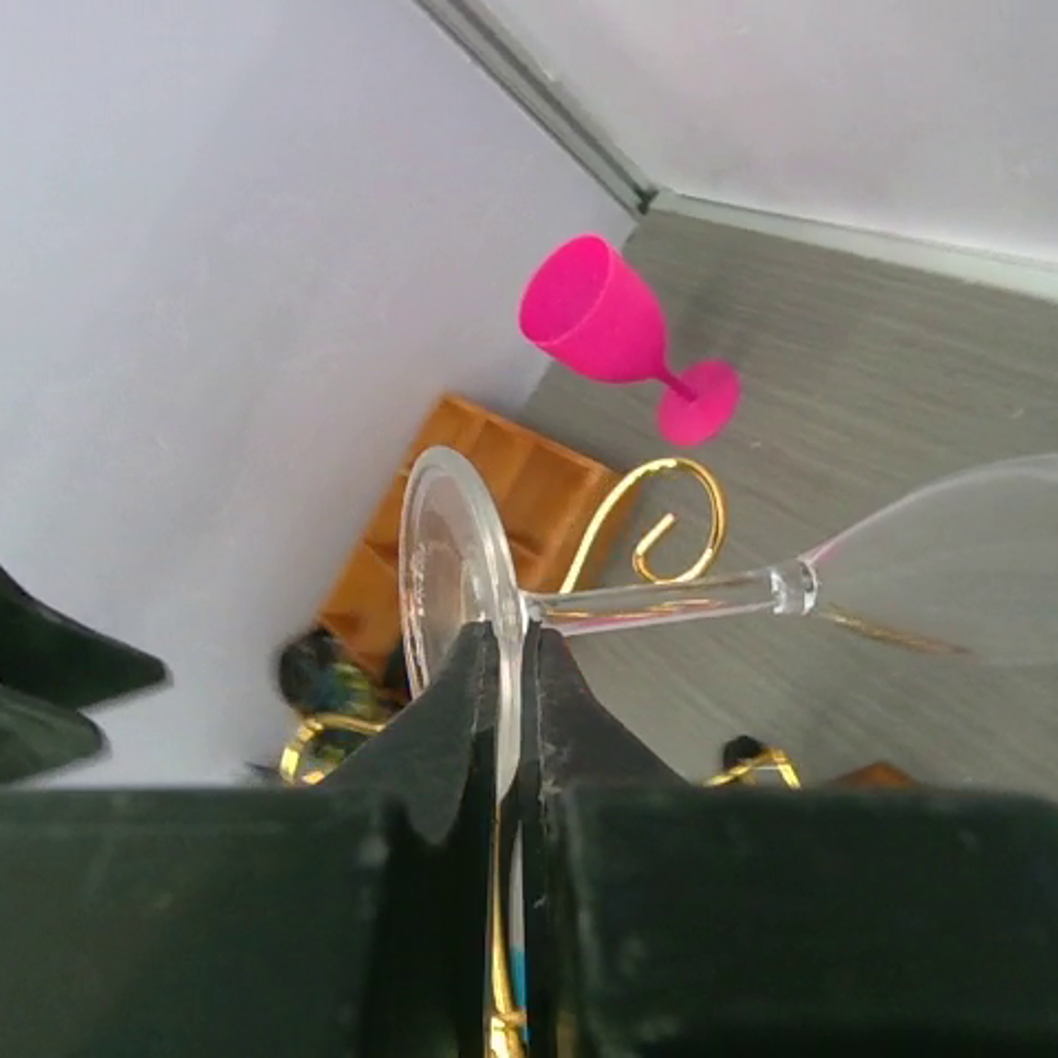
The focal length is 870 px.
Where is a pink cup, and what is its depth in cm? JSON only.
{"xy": [607, 316], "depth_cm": 55.6}
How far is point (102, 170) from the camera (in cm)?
64.0
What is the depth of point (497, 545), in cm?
15.0
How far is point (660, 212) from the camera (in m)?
0.805
